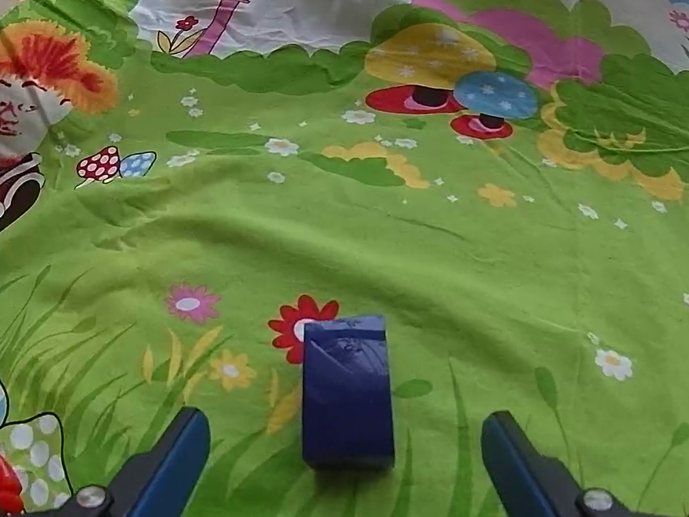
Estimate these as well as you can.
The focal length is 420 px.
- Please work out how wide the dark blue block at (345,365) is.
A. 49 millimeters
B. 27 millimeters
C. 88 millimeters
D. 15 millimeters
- B.
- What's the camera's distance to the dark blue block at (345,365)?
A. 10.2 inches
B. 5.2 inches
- B.
